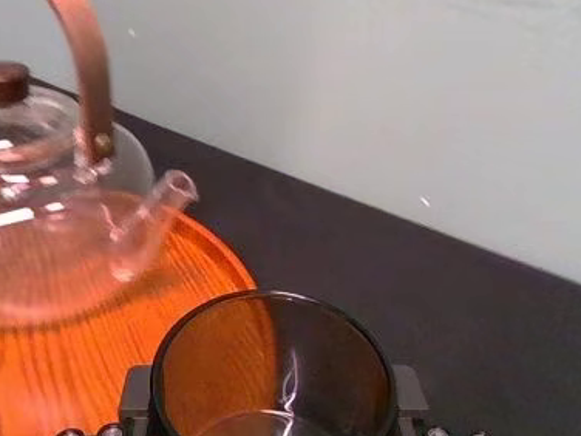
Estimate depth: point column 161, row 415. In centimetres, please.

Approx. 16.1cm.

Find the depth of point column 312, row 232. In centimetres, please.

Approx. 41.7cm.

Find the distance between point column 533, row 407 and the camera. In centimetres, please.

Approx. 29.8cm.

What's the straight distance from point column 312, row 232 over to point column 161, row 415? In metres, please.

Approx. 0.264m.

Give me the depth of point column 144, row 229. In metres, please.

Approx. 0.303m.

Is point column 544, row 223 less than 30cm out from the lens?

No.

